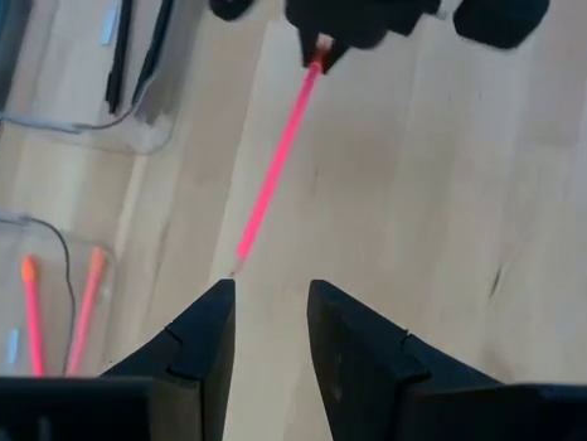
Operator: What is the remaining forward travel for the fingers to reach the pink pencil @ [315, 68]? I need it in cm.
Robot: Estimated 21.9 cm.
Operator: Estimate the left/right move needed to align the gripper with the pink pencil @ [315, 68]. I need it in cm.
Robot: 4.6 cm right, roughly.
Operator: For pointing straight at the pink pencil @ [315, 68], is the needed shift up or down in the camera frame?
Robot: Direction: up.
